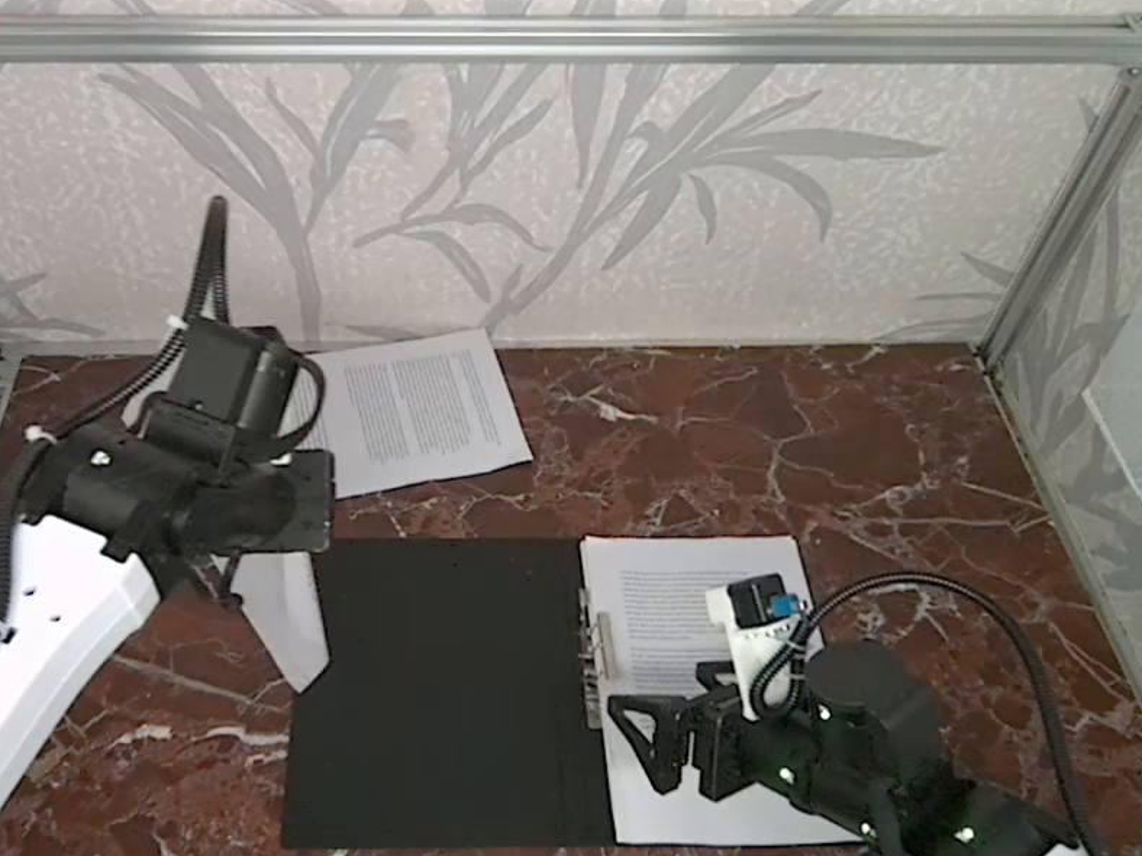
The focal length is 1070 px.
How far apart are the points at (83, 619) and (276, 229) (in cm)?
74.3
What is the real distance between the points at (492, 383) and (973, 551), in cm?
52.8
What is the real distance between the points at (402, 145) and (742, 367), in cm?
46.9
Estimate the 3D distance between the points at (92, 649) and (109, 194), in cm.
73.9
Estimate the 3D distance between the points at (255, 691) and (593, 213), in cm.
60.3
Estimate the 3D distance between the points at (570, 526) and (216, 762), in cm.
41.5
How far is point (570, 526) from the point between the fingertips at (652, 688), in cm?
29.9
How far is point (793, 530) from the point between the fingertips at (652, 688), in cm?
34.3
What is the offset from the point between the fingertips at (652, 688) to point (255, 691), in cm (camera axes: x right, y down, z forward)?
-32.9, 3.7, 14.9
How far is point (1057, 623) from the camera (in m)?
1.018
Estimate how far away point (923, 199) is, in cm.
113.3
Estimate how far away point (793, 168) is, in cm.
110.0
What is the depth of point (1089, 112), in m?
1.047
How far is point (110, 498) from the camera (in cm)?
50.6
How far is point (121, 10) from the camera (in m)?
0.957
